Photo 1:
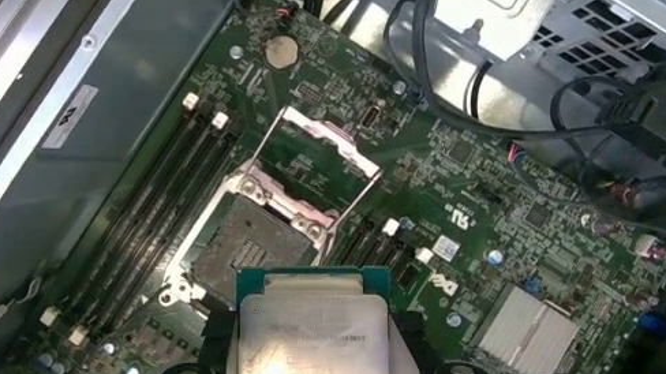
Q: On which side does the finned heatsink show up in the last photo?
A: right
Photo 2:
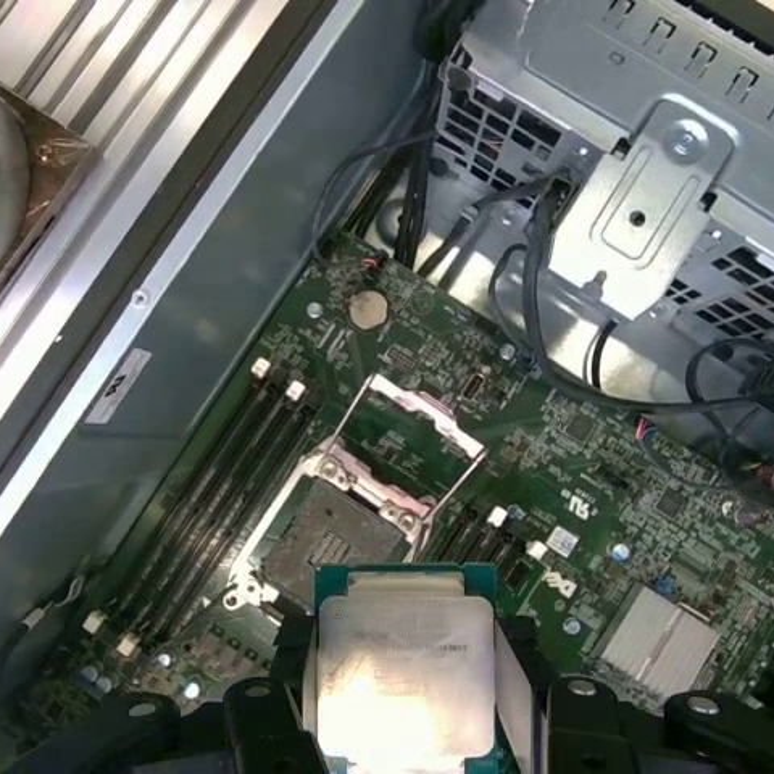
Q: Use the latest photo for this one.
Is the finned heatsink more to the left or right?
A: right
